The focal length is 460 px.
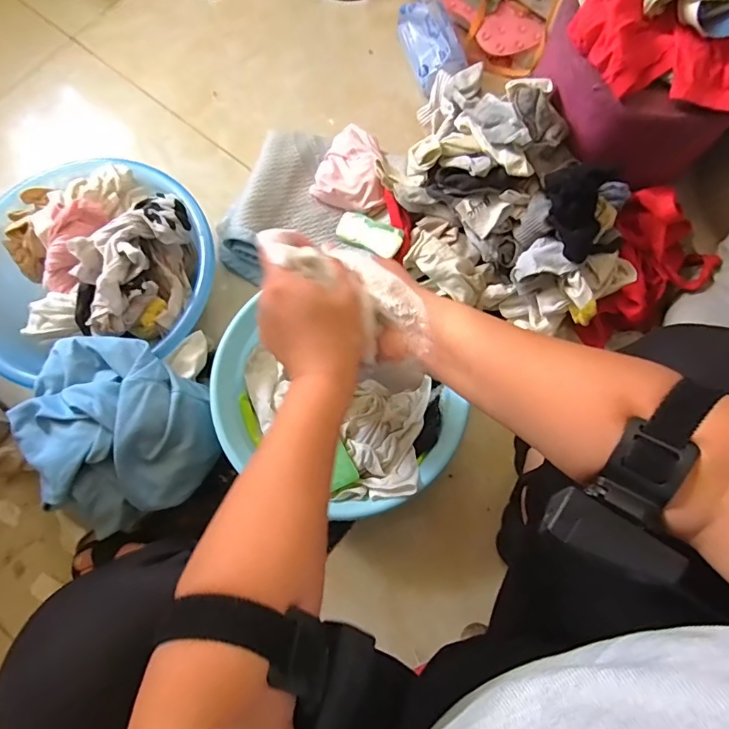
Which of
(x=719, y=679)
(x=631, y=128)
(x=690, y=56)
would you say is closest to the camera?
(x=719, y=679)

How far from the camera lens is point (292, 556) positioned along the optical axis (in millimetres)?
246

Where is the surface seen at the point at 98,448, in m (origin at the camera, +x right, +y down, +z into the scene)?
(-0.325, 0.102, 0.566)

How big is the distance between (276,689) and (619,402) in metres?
0.233

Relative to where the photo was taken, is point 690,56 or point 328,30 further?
point 328,30

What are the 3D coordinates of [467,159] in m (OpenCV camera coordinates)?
(0.153, -0.305, 0.689)

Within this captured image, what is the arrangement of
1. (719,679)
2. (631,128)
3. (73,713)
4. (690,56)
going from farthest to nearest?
(631,128) > (690,56) > (73,713) > (719,679)

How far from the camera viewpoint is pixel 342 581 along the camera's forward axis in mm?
676

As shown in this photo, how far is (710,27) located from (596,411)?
570 millimetres

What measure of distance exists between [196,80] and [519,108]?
2.196ft

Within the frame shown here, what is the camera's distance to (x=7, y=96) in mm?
940

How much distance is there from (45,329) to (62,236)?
15.2 cm

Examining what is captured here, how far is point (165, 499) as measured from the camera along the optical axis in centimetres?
61.9

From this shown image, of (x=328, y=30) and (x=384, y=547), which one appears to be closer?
(x=384, y=547)

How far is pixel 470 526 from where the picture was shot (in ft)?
2.350

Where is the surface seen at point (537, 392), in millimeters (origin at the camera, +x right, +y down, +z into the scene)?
(106, 17, 282)

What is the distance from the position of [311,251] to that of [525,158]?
46.6 cm

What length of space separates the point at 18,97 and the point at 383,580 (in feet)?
3.776

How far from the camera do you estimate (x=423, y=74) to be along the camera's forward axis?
0.905m

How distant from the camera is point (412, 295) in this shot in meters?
0.329

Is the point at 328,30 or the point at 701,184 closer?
the point at 701,184

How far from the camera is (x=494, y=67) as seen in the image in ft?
3.183

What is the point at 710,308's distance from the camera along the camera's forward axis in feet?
2.341
